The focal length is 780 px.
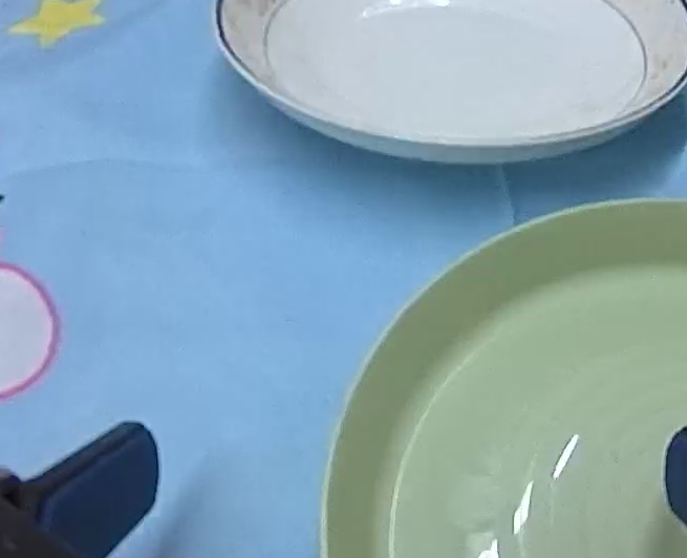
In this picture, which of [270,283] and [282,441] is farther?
[270,283]

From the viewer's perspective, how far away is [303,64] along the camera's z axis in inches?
10.98

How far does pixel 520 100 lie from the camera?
0.27 metres

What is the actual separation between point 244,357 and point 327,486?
0.05 m

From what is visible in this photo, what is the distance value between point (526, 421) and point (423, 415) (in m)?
0.03

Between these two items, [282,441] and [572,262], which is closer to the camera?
[282,441]

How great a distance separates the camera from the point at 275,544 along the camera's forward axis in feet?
0.54

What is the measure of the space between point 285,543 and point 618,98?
0.19 m

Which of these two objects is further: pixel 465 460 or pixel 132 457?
pixel 465 460

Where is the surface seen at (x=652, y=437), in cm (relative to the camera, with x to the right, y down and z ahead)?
(7.4, 3.9, 17.6)

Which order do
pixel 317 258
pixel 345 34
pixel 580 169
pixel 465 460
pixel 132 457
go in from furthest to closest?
pixel 345 34, pixel 580 169, pixel 317 258, pixel 465 460, pixel 132 457

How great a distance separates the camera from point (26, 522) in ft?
0.28

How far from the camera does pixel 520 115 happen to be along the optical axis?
0.862ft

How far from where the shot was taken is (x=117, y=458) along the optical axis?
12.5 centimetres

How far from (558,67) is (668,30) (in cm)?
4.5

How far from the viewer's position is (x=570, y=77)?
0.919 ft

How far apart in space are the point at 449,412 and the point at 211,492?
5.9 cm

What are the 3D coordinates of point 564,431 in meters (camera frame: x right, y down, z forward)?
(0.052, 0.037, 0.179)

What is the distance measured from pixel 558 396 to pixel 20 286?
15.4 centimetres

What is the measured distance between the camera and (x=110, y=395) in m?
0.19

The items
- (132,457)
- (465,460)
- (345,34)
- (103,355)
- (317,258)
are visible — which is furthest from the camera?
(345,34)

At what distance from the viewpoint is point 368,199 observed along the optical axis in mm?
237

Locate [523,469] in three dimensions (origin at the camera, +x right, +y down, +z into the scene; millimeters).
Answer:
(41, 44, 173)
